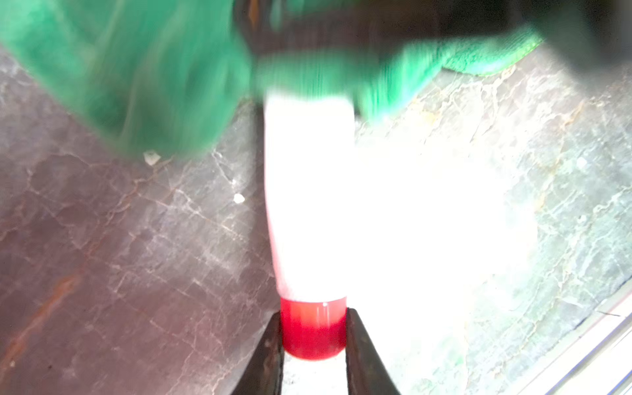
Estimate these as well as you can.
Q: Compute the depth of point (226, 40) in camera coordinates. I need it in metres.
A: Roughly 0.079 metres.
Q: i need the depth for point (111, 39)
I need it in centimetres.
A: Somewhere near 7.9 centimetres.
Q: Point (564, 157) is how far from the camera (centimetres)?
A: It's 13.0 centimetres away.
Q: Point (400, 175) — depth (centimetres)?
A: About 11.8 centimetres.
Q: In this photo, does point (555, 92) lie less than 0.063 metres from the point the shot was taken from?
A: No
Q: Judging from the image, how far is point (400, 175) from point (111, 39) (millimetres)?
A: It's about 132 millimetres.
